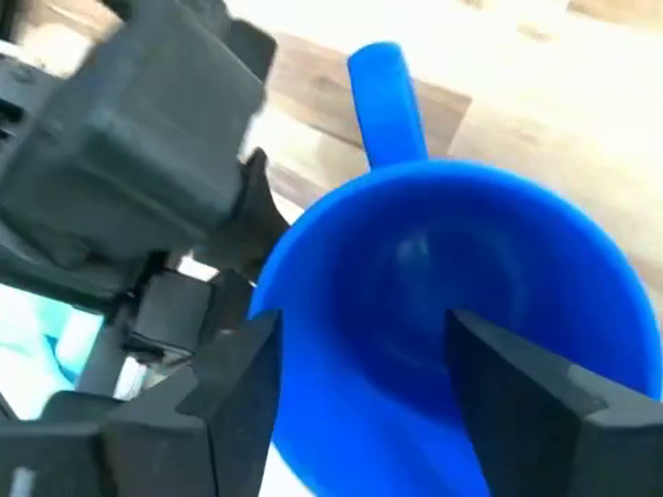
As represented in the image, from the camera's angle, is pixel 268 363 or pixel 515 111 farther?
pixel 515 111

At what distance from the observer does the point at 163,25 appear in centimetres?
10.7

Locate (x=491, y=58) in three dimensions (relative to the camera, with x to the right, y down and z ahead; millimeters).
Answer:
(74, -88, 208)

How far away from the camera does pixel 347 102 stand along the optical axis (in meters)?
0.245

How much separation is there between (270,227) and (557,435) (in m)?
0.118

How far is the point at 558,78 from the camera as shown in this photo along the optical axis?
0.635 ft

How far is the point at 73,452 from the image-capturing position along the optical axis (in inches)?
1.35

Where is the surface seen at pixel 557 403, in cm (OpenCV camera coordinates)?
(3.2, 2.2, 6.4)

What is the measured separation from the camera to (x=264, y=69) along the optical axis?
0.157 meters

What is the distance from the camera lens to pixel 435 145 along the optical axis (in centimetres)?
22.0

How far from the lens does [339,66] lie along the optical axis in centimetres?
24.7

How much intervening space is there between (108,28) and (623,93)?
1.182 feet

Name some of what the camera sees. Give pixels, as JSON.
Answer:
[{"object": "mug", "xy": [470, 262]}]

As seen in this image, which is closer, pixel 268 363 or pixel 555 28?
pixel 268 363

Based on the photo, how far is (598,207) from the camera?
0.606 ft

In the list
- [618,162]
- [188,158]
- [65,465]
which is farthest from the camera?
[618,162]

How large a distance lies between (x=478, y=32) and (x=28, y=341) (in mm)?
422
